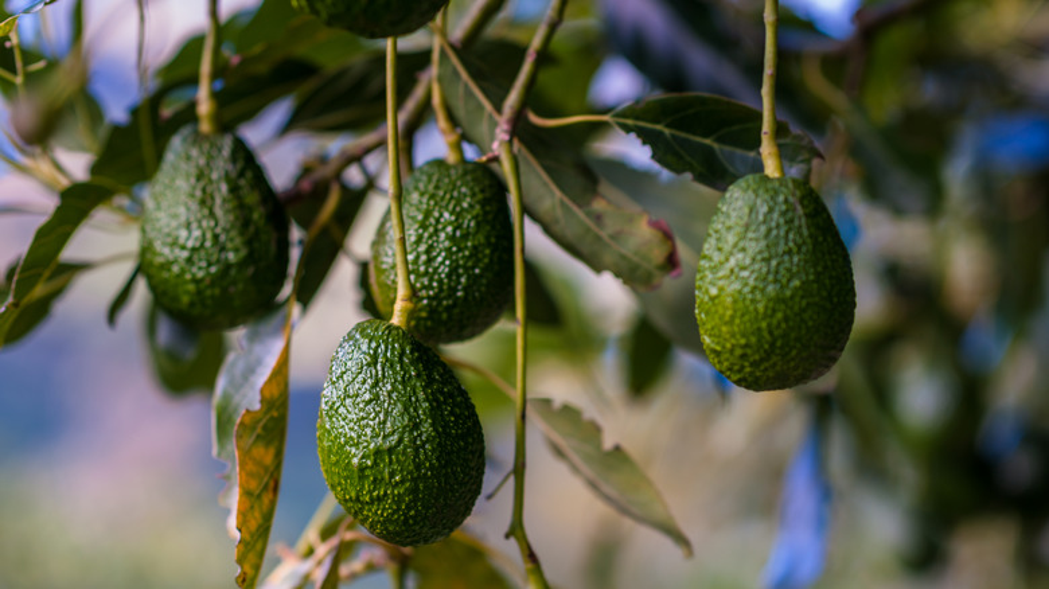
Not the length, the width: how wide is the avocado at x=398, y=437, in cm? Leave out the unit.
6.6
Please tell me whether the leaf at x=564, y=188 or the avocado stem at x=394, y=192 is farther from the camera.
leaf
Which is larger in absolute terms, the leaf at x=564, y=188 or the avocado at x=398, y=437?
leaf
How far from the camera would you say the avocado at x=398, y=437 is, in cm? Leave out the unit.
57.3
